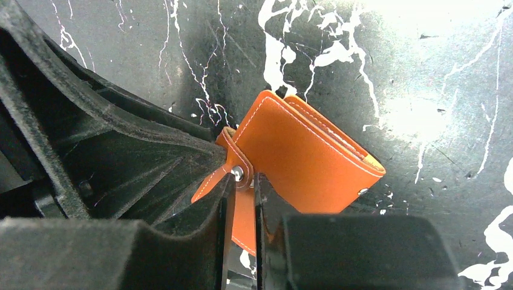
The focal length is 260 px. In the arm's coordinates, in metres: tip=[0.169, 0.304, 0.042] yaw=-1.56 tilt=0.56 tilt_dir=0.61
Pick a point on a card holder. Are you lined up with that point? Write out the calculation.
Card holder: pixel (287, 144)
Where the gripper would land: (247, 173)
Gap right in the image ≈ 0.022 m
Gap up in the image ≈ 0.020 m
Image right, in the arm's axes = (cos(yaw), sin(yaw)) = (cos(-1.56), sin(-1.56)) = (0.011, -1.000)
Image up, in the arm's axes = (-sin(yaw), cos(yaw)) = (1.000, 0.011)
Move = gap right * image right + gap up * image up = 0.022 * (0.011, -1.000) + 0.020 * (1.000, 0.011) = (0.020, -0.022) m
Goal = tip + move = (0.169, 0.304) + (0.020, -0.022) = (0.189, 0.282) m
Length of the move = sqrt(0.020^2 + (-0.022)^2) = 0.030 m
Lined up (within 0.02 m)? 0.030 >= 0.02, so no
